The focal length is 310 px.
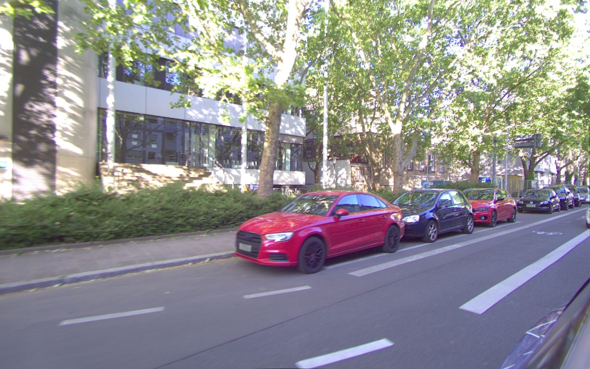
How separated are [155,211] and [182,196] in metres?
1.39

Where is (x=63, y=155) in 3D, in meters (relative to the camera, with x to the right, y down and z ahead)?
(-9.58, -1.04, 12.84)

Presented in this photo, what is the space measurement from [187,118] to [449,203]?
1760 cm

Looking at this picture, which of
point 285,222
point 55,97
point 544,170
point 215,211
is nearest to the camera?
point 285,222

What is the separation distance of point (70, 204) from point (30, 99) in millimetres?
7819

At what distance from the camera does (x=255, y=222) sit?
18.7ft

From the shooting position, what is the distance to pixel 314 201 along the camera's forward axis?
749 cm

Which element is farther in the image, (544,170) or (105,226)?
(544,170)

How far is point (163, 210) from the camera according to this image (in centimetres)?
813

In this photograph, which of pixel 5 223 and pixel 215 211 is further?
pixel 215 211

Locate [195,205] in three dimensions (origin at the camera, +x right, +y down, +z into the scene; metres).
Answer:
(-2.75, 0.68, 8.80)

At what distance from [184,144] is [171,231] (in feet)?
50.0

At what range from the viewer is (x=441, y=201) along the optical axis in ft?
29.1

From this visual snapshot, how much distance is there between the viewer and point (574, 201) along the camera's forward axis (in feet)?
70.8

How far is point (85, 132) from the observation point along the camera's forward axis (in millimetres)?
13607

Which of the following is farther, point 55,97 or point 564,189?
point 564,189

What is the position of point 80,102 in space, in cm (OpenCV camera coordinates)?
(-924, -330, 1339)

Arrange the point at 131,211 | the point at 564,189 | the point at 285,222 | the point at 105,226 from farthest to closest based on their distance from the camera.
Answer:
the point at 564,189, the point at 131,211, the point at 105,226, the point at 285,222

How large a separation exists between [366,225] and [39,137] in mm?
13446

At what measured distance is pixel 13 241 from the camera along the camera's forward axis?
19.7ft

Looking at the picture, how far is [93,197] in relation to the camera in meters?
8.03

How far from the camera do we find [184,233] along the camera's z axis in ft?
26.2

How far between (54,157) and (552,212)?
25529 millimetres
